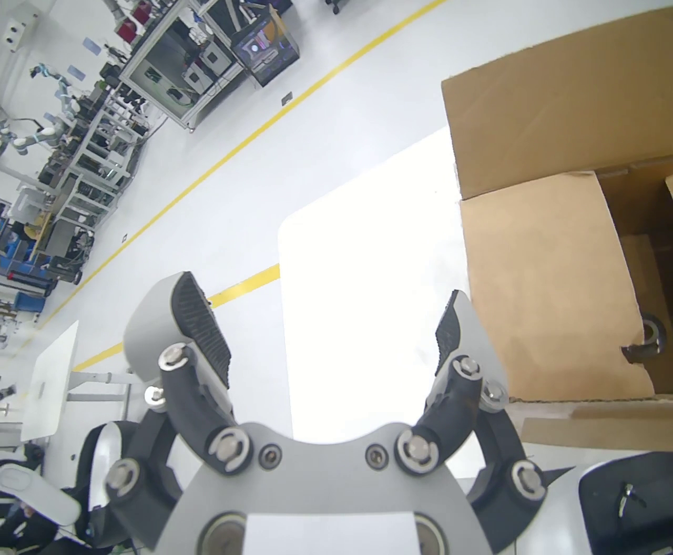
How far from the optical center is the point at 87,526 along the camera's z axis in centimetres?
113.1

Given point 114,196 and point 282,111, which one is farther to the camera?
point 114,196

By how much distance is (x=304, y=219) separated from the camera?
640 millimetres

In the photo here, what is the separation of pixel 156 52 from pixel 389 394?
148.54 inches

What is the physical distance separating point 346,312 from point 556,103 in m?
0.40

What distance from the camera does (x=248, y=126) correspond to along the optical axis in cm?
226.8

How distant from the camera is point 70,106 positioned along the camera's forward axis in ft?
10.96

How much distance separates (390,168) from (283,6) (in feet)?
12.36

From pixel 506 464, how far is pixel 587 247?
0.24m

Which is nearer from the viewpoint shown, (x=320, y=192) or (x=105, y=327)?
(x=320, y=192)

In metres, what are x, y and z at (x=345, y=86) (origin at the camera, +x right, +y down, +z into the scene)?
(0.125, -1.348, 1.703)

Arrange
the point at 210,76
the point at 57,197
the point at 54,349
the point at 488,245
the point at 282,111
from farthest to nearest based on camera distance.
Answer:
1. the point at 57,197
2. the point at 210,76
3. the point at 282,111
4. the point at 54,349
5. the point at 488,245

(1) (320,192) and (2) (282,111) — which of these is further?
(2) (282,111)

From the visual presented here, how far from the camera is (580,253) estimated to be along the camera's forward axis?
0.677ft

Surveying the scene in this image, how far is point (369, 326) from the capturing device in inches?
18.19

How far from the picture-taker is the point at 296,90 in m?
2.03

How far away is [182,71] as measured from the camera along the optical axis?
2.65m

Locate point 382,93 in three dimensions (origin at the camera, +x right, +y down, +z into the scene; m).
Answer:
(0.337, -1.135, 1.491)

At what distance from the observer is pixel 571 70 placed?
19.5 cm

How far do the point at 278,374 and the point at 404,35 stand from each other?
2.24m

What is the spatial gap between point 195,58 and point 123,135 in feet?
7.80

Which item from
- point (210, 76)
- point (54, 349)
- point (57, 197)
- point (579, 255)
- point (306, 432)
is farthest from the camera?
point (57, 197)

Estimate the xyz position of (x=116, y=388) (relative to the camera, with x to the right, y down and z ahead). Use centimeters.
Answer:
(-180.2, 92.5, 204.4)
